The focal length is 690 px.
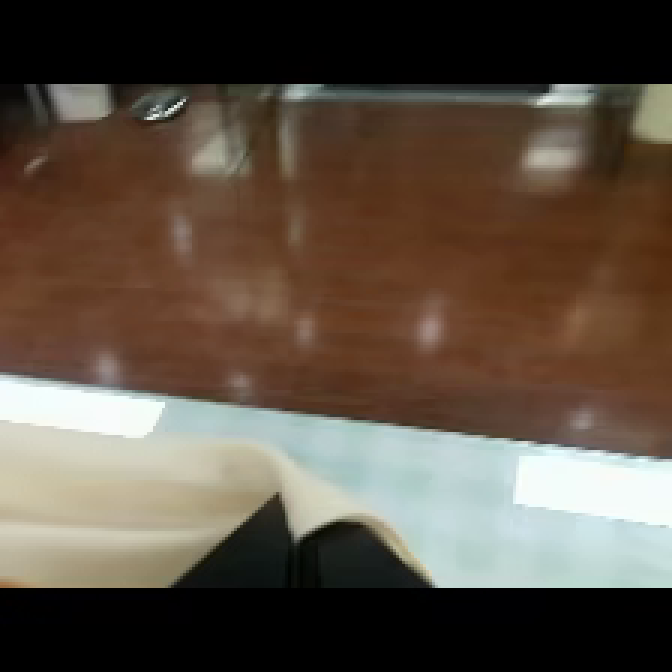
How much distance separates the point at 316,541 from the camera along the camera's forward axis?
156mm

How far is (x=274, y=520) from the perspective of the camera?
0.17 meters

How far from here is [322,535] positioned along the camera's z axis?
15.8 cm

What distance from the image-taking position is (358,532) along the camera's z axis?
15.9cm

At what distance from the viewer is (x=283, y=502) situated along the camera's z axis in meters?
0.18
